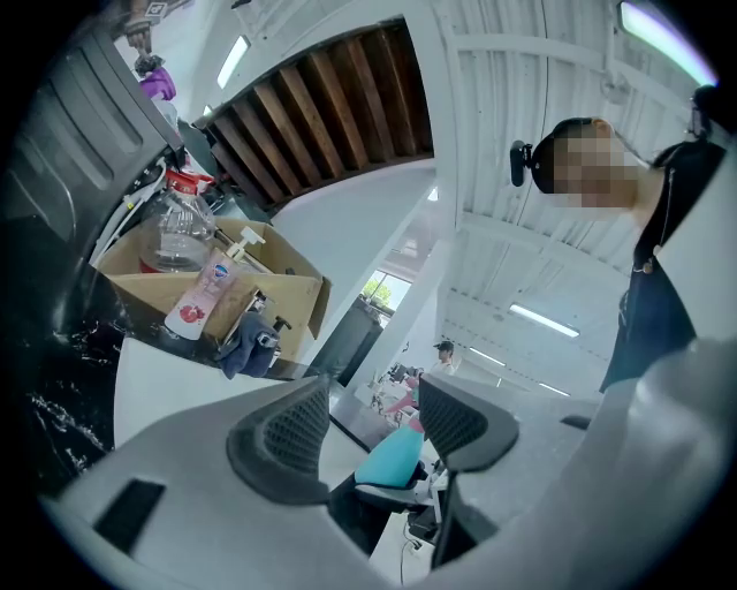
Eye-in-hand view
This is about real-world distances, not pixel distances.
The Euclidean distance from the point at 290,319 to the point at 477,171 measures 1.94 m.
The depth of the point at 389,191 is 1.46 m.
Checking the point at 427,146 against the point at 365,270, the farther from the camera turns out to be the point at 427,146.
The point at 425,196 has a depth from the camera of 1.33 m.
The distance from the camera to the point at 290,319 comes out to 0.48 m.
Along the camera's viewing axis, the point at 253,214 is 1.06 m out.
